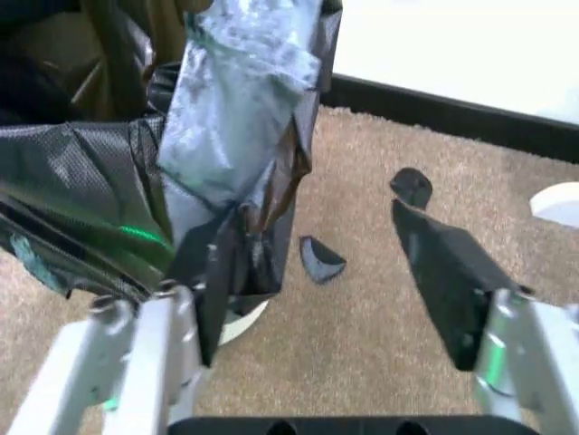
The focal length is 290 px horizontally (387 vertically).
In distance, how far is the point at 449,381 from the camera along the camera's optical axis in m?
0.35

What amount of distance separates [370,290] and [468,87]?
1.027 feet

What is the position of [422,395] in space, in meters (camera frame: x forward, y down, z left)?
(0.339, 0.154, -0.158)

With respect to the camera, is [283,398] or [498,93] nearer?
[283,398]

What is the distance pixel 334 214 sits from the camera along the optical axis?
1.494 ft

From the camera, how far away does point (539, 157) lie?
1.663 feet

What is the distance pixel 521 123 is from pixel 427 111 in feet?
0.49

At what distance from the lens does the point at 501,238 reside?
43.5cm

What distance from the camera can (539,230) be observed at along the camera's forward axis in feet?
1.45

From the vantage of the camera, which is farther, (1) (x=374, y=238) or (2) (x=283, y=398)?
(1) (x=374, y=238)

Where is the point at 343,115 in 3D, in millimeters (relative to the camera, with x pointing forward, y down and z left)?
(556, -146, -108)

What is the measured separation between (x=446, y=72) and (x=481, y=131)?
0.368 ft

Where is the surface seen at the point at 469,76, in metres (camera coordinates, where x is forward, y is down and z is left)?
(0.472, -0.173, -0.297)

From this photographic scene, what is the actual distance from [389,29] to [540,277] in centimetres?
34.9

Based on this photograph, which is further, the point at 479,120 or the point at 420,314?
the point at 479,120

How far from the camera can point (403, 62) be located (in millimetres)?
487

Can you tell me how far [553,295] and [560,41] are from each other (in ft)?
0.88

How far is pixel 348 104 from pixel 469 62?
7.79 inches

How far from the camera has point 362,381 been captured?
34.6 cm

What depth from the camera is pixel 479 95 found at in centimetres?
48.7

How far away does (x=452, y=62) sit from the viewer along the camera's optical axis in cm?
46.6
